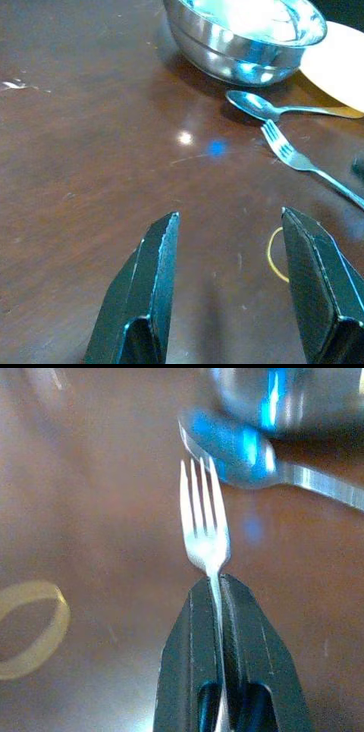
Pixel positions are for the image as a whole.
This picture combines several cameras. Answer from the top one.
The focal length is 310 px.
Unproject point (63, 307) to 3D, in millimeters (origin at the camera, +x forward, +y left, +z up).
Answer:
(147, 54, -58)

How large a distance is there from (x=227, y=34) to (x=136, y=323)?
231 millimetres

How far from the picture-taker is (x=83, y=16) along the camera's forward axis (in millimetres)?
302

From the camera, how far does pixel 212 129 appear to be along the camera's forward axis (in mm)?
244

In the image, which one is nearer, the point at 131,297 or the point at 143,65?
the point at 131,297

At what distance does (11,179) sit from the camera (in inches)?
7.06

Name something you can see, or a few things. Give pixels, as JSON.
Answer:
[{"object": "rubber band", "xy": [275, 254]}]

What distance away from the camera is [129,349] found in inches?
2.56

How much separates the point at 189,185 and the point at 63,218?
7.8 centimetres

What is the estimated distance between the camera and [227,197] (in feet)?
0.676

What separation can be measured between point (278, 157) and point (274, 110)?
6.4cm

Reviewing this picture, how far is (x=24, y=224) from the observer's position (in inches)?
6.52

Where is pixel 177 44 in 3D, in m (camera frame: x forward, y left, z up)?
(0.290, 0.004, 0.128)

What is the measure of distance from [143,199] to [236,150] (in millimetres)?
86

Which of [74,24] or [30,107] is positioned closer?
[30,107]

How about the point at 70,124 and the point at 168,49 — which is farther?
the point at 168,49

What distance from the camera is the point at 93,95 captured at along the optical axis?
0.775 feet

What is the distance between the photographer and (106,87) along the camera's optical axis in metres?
0.245
